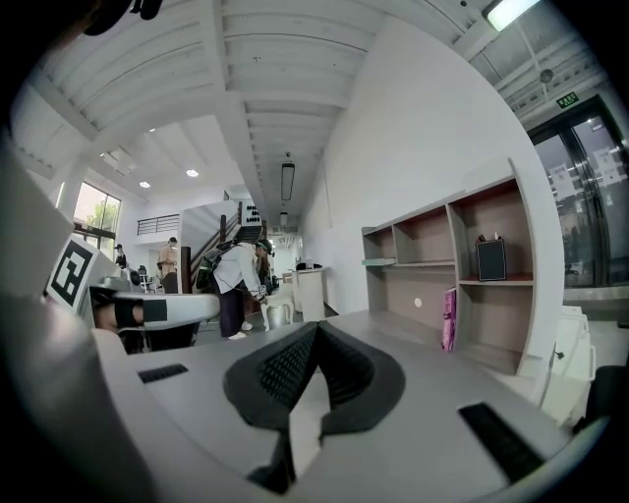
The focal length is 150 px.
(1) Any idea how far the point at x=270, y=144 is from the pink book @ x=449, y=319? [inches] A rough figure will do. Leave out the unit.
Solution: 103
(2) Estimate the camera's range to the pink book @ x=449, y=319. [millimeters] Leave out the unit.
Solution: 382
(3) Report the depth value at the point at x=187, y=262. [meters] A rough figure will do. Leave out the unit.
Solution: 2.25
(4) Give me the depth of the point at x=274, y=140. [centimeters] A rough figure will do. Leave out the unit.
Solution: 183
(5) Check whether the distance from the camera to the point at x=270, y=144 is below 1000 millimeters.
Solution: No
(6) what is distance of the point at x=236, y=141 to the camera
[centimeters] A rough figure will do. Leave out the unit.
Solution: 152
